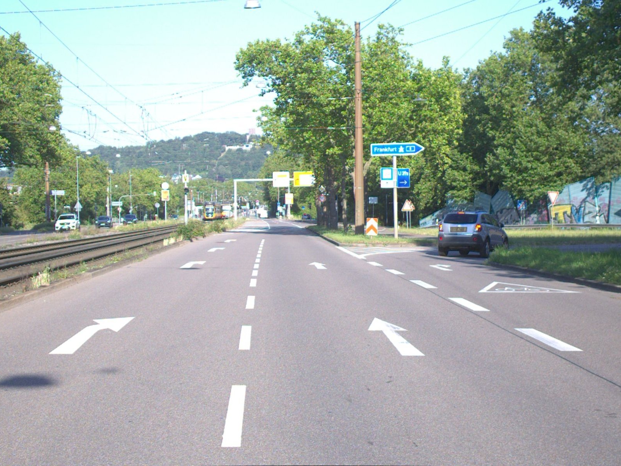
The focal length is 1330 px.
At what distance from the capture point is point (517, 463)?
27.1ft

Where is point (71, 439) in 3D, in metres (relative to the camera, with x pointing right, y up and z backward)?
(-1.60, -1.38, -8.91)

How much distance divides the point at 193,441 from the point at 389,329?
845 cm

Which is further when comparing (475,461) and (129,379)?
(129,379)

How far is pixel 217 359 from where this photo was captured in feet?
44.8

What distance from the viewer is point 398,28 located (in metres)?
77.3

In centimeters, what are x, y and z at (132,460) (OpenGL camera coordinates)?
(-110, -140, -823)

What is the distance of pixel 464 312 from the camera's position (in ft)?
65.4

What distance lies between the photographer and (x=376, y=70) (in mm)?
75604

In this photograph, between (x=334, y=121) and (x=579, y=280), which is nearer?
(x=579, y=280)

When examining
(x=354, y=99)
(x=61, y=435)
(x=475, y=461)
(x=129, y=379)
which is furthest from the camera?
(x=354, y=99)

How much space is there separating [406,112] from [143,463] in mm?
67122

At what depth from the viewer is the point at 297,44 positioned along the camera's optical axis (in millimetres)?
76198

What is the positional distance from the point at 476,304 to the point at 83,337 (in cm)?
817

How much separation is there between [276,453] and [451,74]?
221 feet

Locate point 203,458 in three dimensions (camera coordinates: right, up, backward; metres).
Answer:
(-0.66, -1.38, -8.20)

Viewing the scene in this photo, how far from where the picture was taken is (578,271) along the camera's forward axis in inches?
1200

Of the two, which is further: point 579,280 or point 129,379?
point 579,280

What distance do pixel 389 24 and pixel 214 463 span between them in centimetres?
7059

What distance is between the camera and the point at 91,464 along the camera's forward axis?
8001mm

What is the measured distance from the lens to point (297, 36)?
250 feet

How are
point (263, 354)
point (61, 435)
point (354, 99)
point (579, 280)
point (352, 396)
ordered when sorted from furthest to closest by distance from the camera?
1. point (354, 99)
2. point (579, 280)
3. point (263, 354)
4. point (352, 396)
5. point (61, 435)

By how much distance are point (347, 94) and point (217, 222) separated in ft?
34.1
